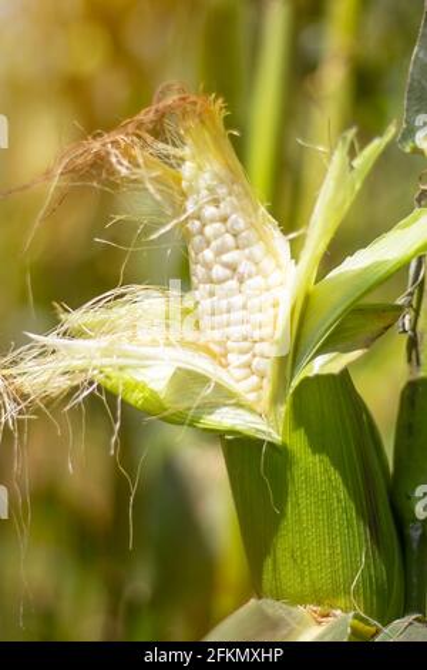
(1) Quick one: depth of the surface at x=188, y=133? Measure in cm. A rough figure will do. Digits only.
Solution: 60
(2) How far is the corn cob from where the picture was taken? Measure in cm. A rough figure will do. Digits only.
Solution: 58
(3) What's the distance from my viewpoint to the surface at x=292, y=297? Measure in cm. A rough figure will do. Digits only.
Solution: 57
